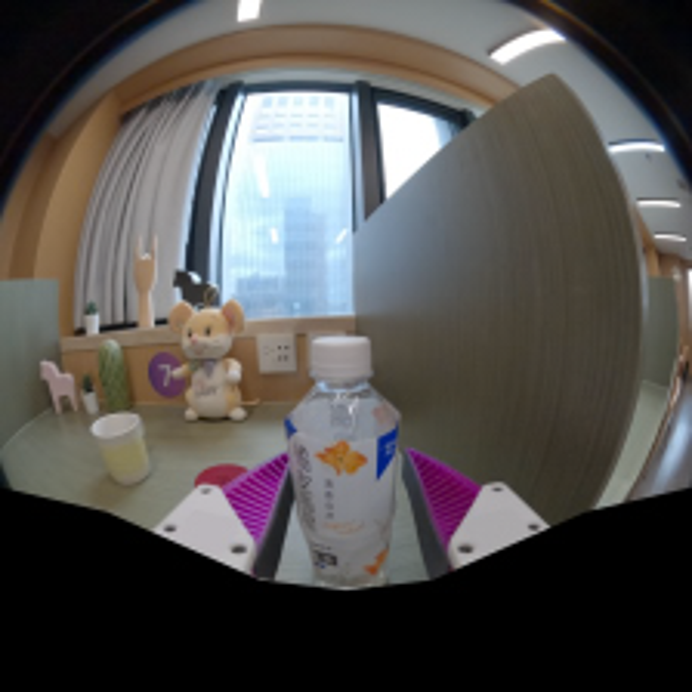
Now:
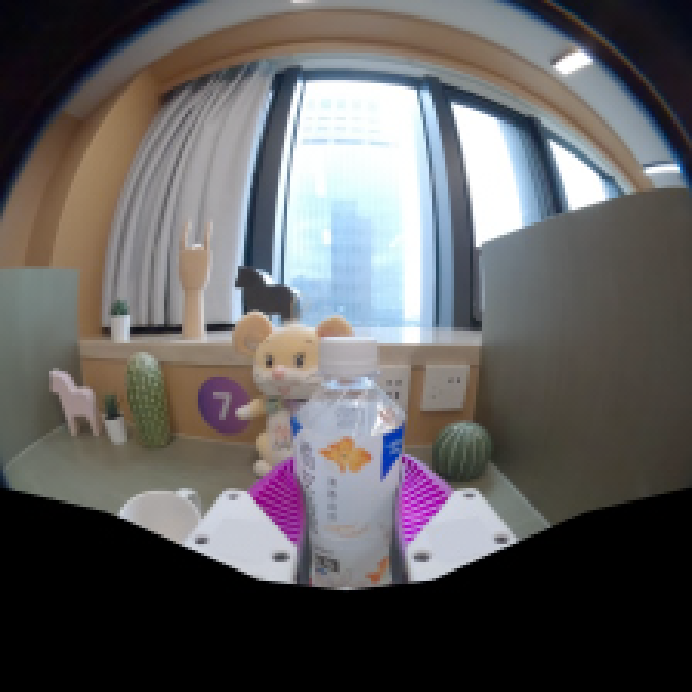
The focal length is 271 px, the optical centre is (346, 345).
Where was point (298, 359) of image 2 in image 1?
[207, 330]
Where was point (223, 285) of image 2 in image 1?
[169, 285]
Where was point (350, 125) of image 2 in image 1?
[282, 134]
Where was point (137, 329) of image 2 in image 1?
[104, 327]
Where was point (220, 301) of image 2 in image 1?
[167, 299]
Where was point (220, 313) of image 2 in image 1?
[167, 308]
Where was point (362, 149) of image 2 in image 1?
[291, 156]
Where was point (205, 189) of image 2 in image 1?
[154, 206]
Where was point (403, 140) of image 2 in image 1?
[329, 144]
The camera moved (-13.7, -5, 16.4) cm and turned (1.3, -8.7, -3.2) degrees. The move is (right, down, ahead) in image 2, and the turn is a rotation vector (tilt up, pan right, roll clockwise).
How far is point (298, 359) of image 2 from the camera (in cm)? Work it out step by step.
In image 1: (207, 330)
Lens distortion: too large to triangulate
Estimated depth: about 37.6 cm
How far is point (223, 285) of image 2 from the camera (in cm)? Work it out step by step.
In image 1: (169, 285)
Lens distortion: too large to triangulate
Estimated depth: about 76.8 cm
